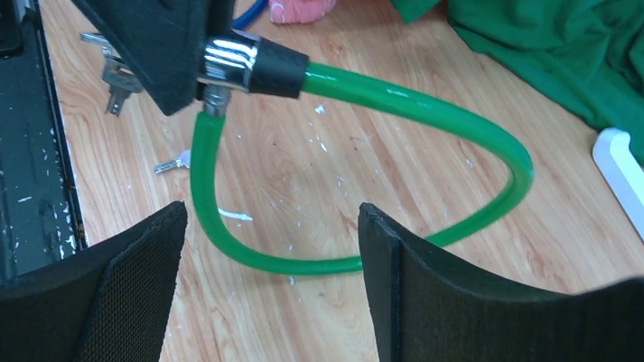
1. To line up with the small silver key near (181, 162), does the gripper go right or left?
Left
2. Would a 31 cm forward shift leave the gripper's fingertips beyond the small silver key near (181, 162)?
Yes
